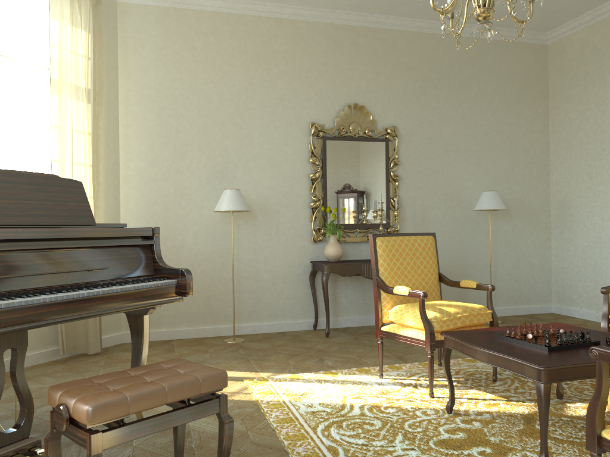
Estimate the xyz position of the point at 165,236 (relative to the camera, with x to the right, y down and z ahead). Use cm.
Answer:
(-145, 8, 552)

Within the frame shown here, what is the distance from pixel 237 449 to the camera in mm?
2716

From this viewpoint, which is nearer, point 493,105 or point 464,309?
point 464,309

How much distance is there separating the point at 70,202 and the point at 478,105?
17.4 feet

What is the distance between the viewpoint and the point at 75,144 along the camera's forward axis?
15.5ft

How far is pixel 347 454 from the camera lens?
103 inches

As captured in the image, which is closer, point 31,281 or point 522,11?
point 31,281

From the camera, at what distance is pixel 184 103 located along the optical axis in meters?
5.59

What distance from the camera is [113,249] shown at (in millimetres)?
2886

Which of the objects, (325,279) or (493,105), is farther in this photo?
(493,105)

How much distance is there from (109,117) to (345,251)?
290 cm

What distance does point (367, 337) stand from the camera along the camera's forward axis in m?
5.49

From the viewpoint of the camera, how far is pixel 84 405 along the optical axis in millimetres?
1758

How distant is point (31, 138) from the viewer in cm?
490

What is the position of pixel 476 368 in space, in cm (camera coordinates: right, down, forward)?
(136, 111, 419)

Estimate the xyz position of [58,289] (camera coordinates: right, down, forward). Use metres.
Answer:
(-1.18, 0.29, 2.53)

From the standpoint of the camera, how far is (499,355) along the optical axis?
8.63ft

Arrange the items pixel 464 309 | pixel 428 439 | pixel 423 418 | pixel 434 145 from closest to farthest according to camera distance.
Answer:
pixel 428 439 → pixel 423 418 → pixel 464 309 → pixel 434 145

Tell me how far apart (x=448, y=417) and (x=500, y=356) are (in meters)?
0.69

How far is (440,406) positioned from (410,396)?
251mm

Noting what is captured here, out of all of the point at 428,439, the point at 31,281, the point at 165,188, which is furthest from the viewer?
the point at 165,188

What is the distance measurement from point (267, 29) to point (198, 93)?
42.1 inches

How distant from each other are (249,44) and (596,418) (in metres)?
5.02
